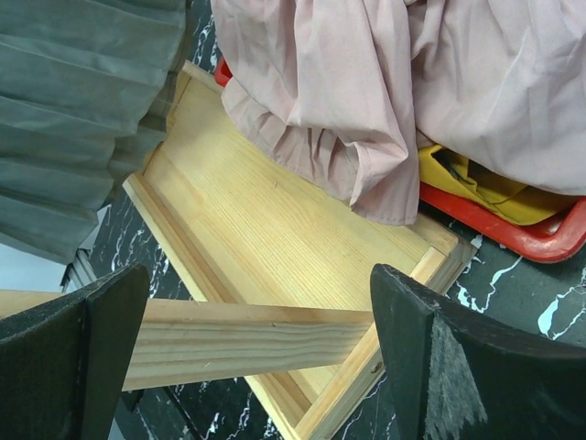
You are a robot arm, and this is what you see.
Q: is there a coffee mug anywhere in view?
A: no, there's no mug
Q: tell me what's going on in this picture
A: a dark two-fingered gripper is around a pale wooden bar, just above a shallow wooden tray. a pale pink cloth drapes over the tray and a red plastic tray with something yellow in it, and a grey-green pleated cloth hangs at the upper left. it's all on a dark surface with white veins.
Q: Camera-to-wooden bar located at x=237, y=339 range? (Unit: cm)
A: 22.4
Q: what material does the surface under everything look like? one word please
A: marble
